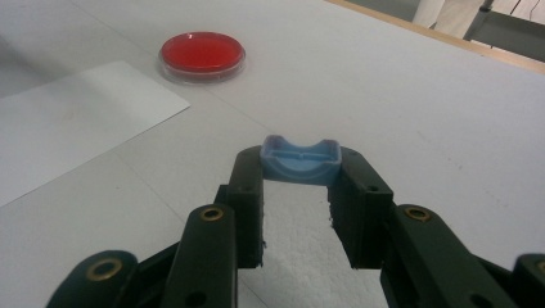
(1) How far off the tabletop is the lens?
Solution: About 0.140 metres.
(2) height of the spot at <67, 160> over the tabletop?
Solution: About 0.000 metres.
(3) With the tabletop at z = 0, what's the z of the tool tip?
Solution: About 0.055 metres.
